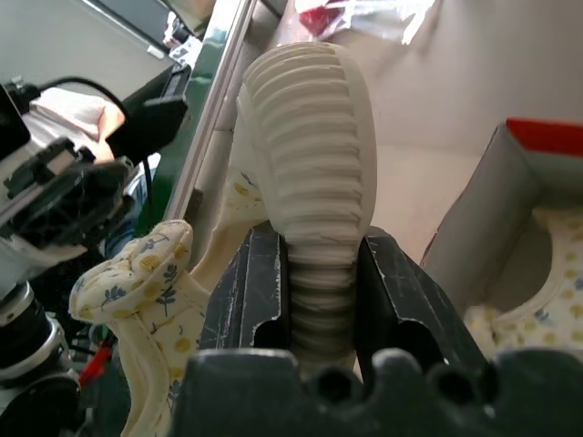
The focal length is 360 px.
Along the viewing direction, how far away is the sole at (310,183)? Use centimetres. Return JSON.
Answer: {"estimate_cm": 7.3}
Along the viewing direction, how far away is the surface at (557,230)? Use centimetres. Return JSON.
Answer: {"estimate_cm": 17.6}
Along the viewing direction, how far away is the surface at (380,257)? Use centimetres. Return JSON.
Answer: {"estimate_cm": 7.1}
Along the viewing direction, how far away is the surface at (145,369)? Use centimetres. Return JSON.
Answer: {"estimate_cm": 11.3}
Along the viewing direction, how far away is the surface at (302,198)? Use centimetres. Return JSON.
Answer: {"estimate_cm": 7.4}
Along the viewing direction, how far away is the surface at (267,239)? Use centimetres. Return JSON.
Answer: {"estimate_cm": 7.6}
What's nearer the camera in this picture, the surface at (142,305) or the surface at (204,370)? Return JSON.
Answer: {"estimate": "surface at (204,370)"}
